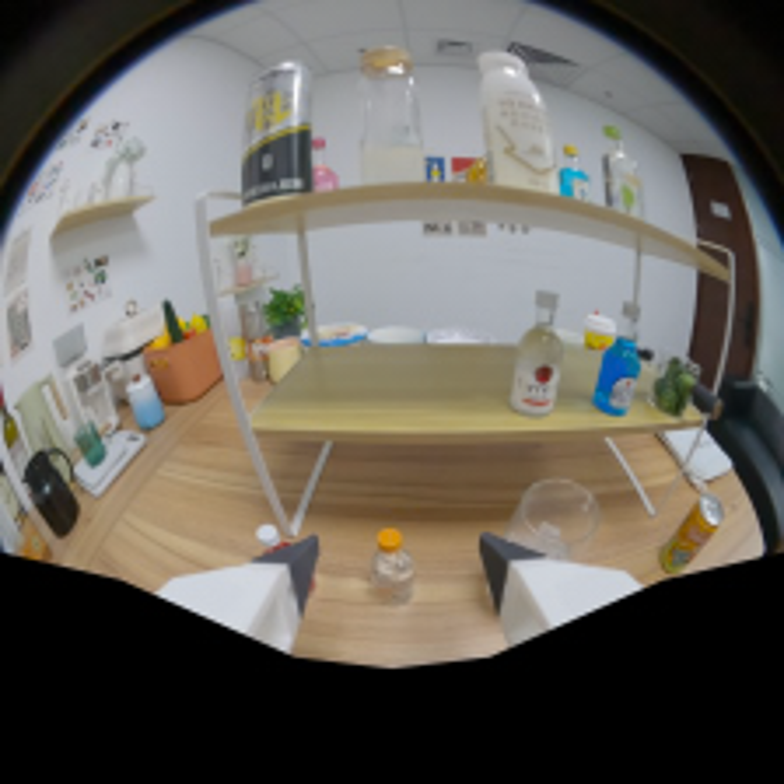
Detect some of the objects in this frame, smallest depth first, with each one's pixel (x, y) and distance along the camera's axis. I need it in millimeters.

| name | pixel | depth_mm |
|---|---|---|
| blue bottle | [621, 365] | 201 |
| clear liquor bottle | [537, 362] | 208 |
| small bottle with orange cap | [390, 568] | 211 |
| blue bottle | [572, 180] | 211 |
| two-tier wooden shelf | [355, 390] | 290 |
| blue bottle | [148, 411] | 504 |
| orange basket | [180, 372] | 572 |
| green potted plant | [285, 309] | 1323 |

